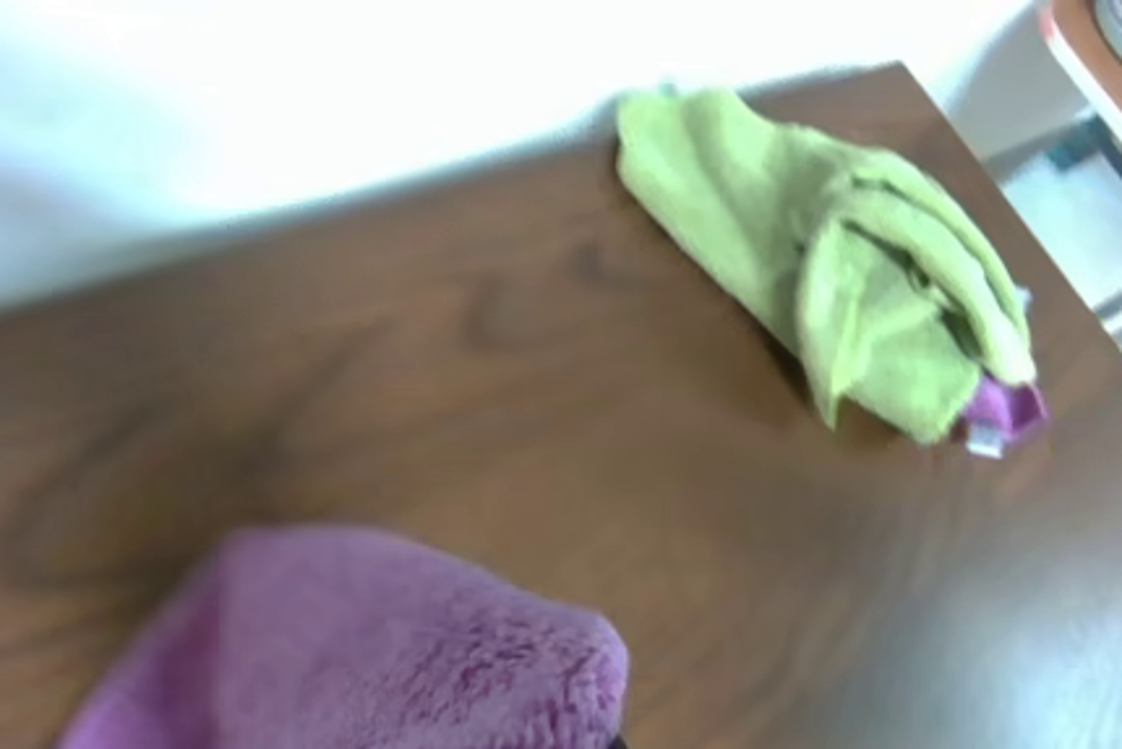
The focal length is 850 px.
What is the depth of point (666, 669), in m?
0.426
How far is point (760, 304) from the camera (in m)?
0.524
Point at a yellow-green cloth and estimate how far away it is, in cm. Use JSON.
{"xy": [823, 230], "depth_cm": 49.6}
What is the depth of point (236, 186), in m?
0.414
